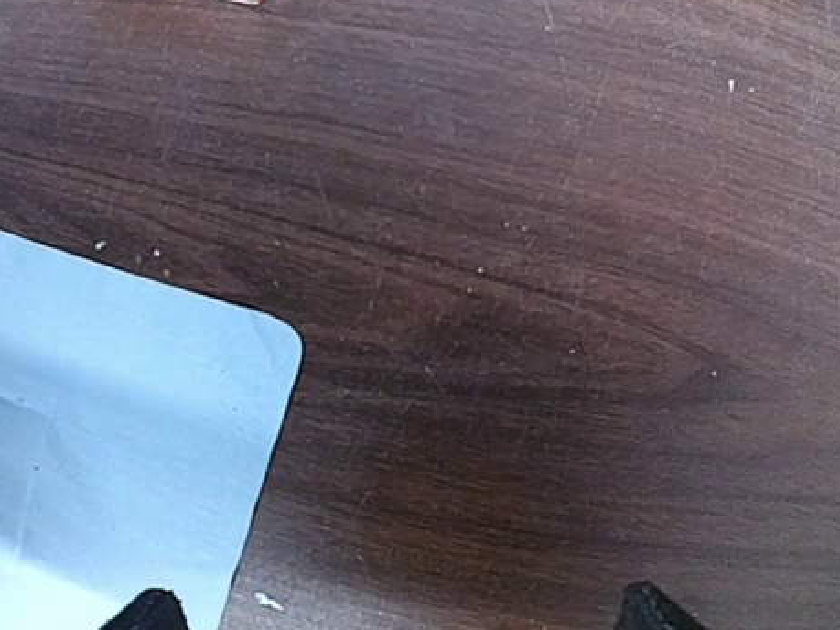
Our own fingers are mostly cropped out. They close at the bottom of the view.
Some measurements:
For alignment with the light-blue cloth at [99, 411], is a left correction of the hand required? yes
What advance is still needed to bring the fingertips level with the light-blue cloth in centimeters? Number only. 8.6
